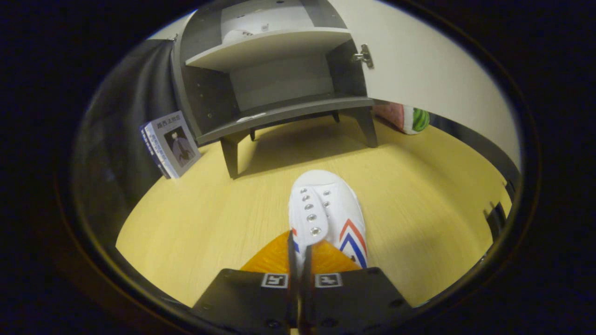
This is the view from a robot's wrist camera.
<question>Is there a wooden floor in view?</question>
<answer>Yep.</answer>
<question>Checking: how far is the point at x=380, y=140 from my camera right now in cm? Roughly is fine.</question>
<answer>37 centimeters.</answer>
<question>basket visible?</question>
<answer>Nope.</answer>
<question>Between the point at x=265, y=173 and the cabinet at x=274, y=78, which is nearer the lens?</question>
<answer>The point at x=265, y=173.</answer>
